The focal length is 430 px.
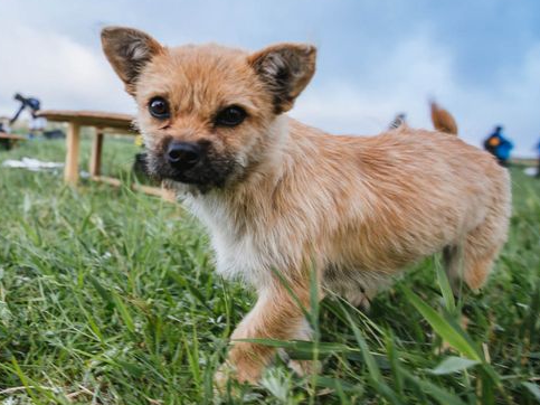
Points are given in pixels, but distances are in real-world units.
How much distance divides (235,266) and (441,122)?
1.99m

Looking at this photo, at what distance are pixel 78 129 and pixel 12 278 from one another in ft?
14.2

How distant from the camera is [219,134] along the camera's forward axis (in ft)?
6.23

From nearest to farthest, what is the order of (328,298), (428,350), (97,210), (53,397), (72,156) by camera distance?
(53,397) < (428,350) < (328,298) < (97,210) < (72,156)

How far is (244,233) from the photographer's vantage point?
2.04m

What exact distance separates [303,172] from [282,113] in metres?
0.31

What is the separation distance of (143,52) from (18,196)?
2.77m

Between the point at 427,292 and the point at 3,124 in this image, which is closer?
the point at 427,292

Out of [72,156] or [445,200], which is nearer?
[445,200]

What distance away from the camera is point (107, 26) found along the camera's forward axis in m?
2.13

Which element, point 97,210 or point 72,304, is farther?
point 97,210

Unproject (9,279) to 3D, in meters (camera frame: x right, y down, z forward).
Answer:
(-1.40, 0.41, 2.34)

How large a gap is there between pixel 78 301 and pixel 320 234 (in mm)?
1170

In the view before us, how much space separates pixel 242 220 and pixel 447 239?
3.99 feet

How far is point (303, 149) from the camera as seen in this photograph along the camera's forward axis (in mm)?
2131

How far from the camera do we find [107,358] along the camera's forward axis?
5.41ft

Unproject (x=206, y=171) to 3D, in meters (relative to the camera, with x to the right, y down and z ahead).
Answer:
(-0.27, -0.13, 1.84)

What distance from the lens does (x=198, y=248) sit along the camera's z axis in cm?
280

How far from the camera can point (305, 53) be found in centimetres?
195

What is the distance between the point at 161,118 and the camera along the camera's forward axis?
78.8 inches

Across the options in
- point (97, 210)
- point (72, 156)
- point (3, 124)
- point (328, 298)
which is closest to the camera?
point (328, 298)

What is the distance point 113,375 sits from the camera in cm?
165

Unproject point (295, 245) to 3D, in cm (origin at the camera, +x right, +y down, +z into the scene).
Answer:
(11, 19, 193)
